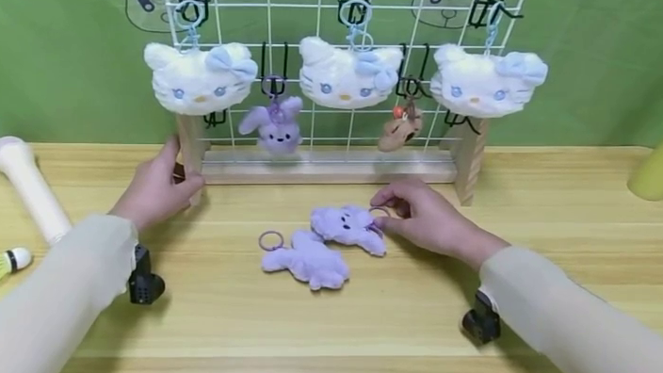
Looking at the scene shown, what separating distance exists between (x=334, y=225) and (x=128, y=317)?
0.24 metres

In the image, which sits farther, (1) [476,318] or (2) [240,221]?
(2) [240,221]

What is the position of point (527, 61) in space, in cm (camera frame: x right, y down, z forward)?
(18.9, -13.4, 43.6)

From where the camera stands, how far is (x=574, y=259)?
57.7cm

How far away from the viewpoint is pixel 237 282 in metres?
0.52

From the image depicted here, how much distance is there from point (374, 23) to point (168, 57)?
0.777 ft

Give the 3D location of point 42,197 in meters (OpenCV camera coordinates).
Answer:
(-0.350, 0.015, 0.540)

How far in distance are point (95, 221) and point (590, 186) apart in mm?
625

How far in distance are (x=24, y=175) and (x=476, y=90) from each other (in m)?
0.55

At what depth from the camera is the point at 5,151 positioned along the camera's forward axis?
55.8 centimetres

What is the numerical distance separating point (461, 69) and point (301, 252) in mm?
278

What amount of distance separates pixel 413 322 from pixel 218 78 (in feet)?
1.12

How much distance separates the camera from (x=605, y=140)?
0.70 m

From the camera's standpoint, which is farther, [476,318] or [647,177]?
[647,177]

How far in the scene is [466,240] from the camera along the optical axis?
1.536 ft

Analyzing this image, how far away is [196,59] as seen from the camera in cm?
43.0

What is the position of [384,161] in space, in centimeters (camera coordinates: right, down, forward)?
(7.2, -3.8, 62.1)

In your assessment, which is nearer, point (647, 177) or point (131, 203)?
point (131, 203)

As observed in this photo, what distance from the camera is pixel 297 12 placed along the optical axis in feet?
1.57

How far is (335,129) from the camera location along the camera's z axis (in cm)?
65.4

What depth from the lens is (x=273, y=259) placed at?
1.721ft
